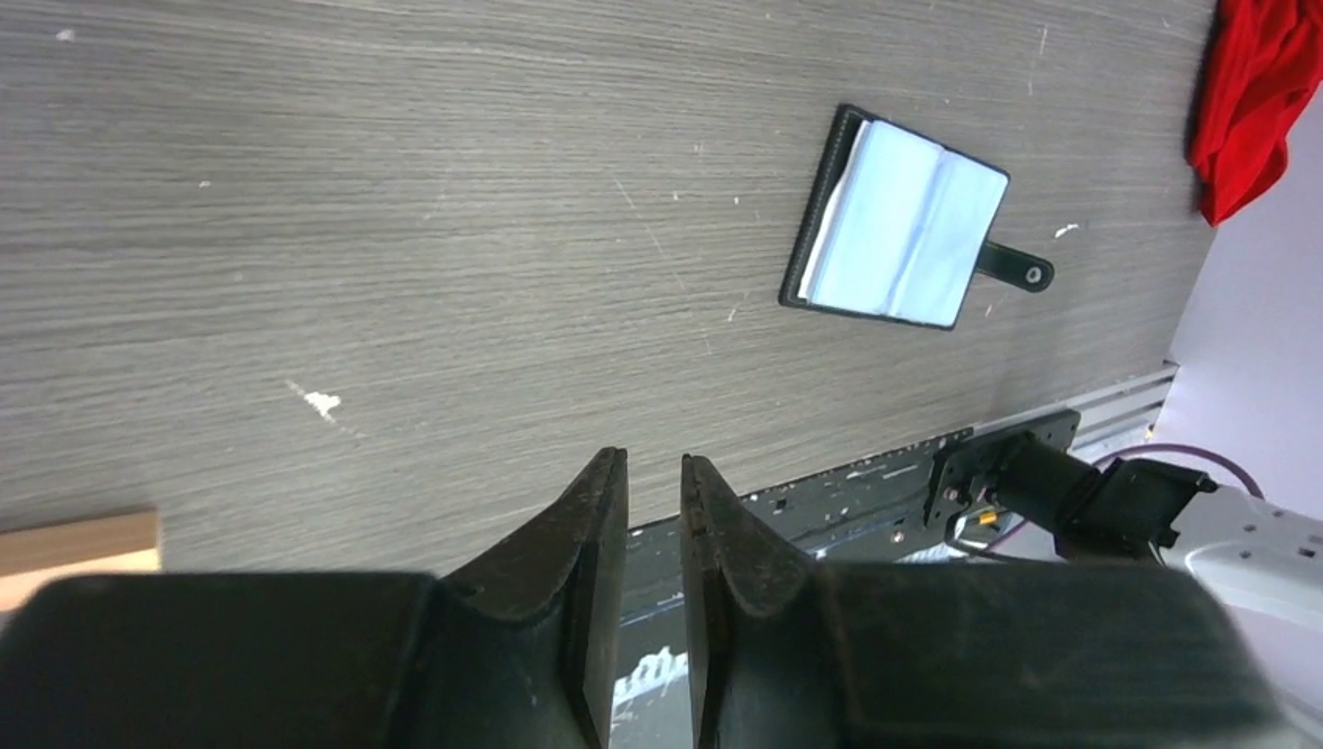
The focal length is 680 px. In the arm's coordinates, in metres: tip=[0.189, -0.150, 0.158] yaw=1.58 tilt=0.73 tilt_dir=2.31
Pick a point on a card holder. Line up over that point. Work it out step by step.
Card holder: at (1013, 266)
Going straight down, the gripper lands at: (446, 298)
Error right in the image ≈ 0.346 m
Error up in the image ≈ -0.027 m, after correcting for the viewing angle (in raw pixels, the point is above the landing spot)
Image right, in the arm's axes = (cos(yaw), sin(yaw)) = (cos(1.58), sin(1.58)) = (-0.009, 1.000)
Image up, in the arm's axes = (-sin(yaw), cos(yaw)) = (-1.000, -0.009)
Move = error right × image right + error up × image up = 0.346 × (-0.009, 1.000) + (-0.027) × (-1.000, -0.009) = (0.024, 0.346) m
New position = tip + move = (0.189, -0.150) + (0.024, 0.346) = (0.213, 0.196) m
Distance to move = √(0.024² + 0.346²) = 0.347 m
Lined up to begin with (within 0.02 m)? 0.347 ≥ 0.02, so no
